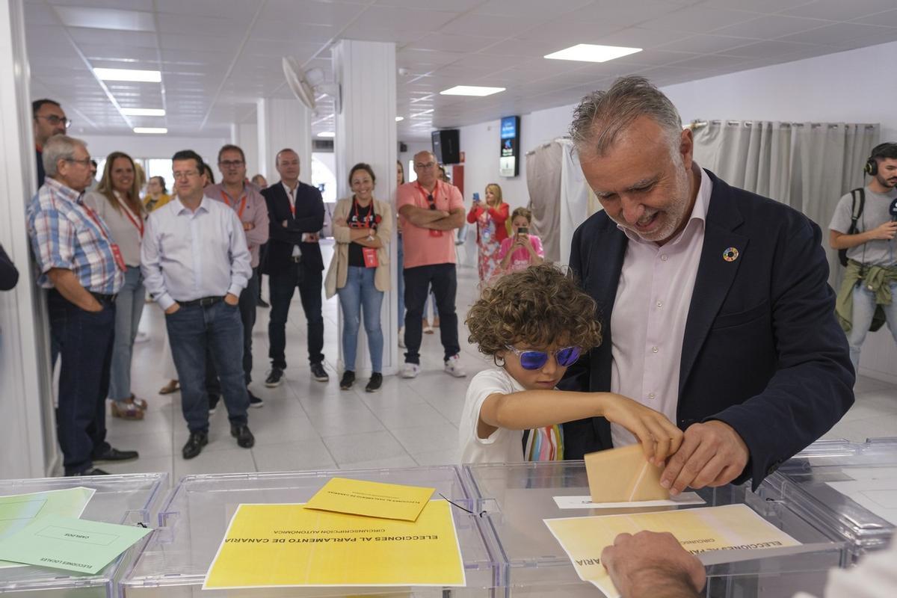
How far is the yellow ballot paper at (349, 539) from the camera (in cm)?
97.3
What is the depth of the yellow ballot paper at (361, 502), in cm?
112.5
